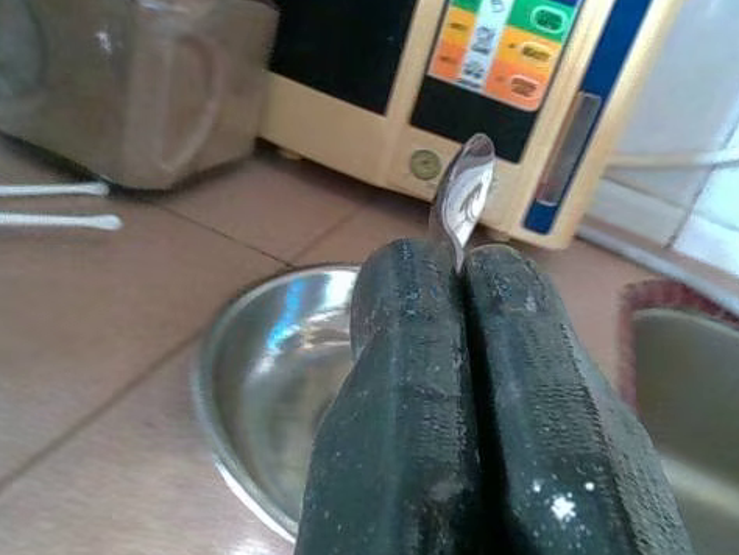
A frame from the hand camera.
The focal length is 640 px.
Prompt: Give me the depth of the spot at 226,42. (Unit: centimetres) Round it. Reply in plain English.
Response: It's roughly 32 cm from the lens.

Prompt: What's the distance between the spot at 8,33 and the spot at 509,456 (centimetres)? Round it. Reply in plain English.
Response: Roughly 35 cm.

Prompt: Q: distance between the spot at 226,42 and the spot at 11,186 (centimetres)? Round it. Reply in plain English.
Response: About 13 cm apart.

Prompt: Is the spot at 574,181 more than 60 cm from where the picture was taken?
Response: No.

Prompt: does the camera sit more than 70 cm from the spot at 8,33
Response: No.

